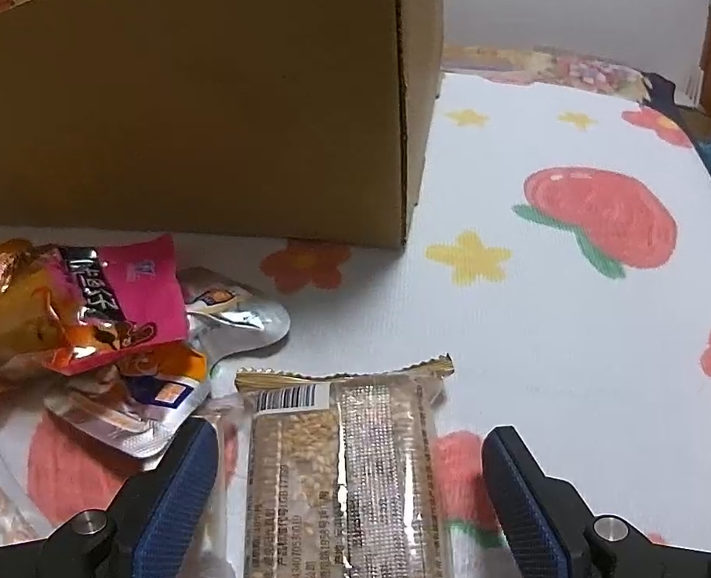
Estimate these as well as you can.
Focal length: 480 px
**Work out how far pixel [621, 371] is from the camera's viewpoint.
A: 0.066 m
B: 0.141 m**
B

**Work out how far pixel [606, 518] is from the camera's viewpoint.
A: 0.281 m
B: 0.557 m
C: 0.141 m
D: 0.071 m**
D

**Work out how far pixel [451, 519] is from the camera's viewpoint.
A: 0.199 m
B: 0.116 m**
B

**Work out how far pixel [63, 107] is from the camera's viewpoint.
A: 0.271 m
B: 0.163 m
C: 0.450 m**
B

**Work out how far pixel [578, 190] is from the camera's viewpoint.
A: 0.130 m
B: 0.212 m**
B

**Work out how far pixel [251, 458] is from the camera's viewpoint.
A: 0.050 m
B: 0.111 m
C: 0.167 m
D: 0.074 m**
B

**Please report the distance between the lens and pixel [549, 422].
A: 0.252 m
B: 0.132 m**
B

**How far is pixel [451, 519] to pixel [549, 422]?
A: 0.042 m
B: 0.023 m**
A

